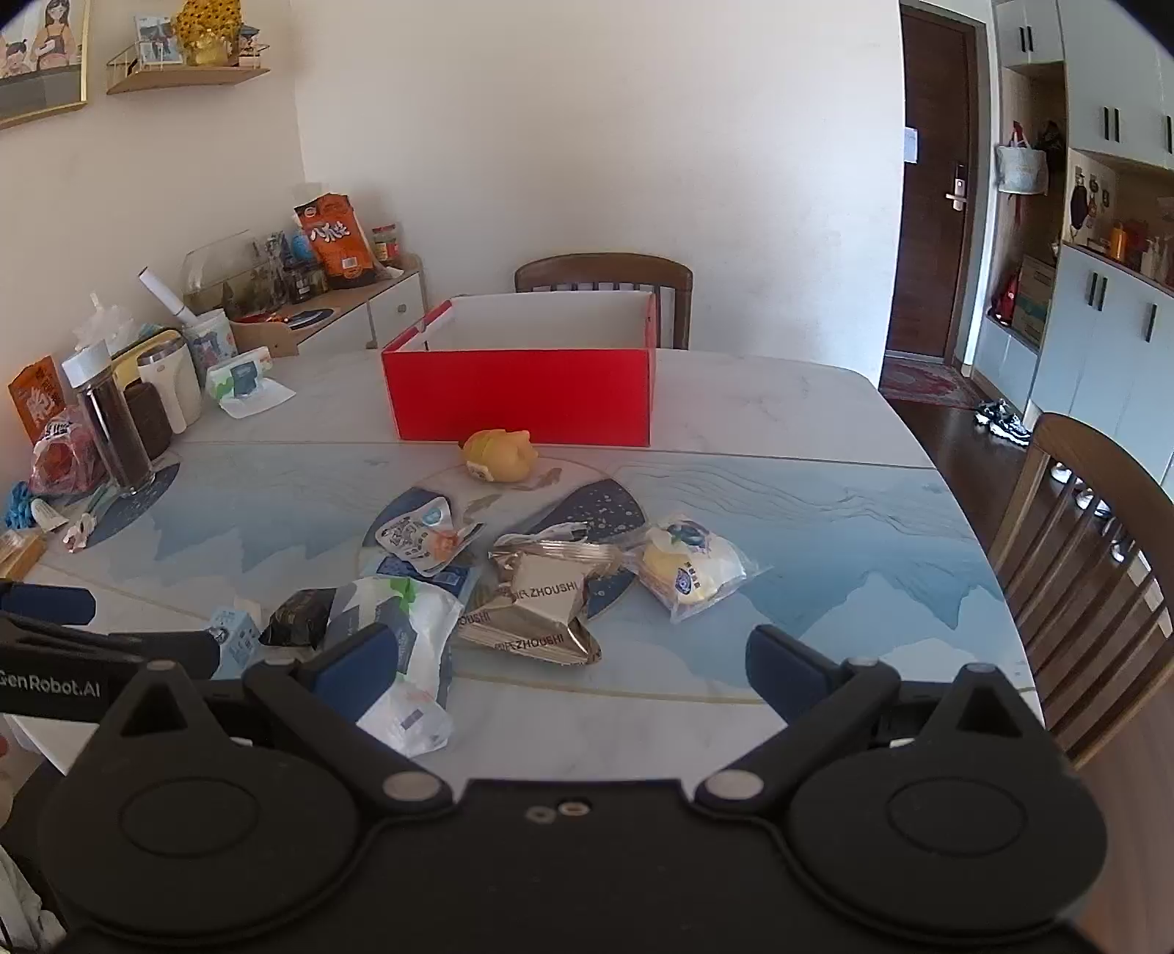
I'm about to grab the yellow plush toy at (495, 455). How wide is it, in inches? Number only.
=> 1.8
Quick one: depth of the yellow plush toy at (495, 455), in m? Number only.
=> 0.467
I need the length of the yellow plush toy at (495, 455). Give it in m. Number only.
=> 0.068
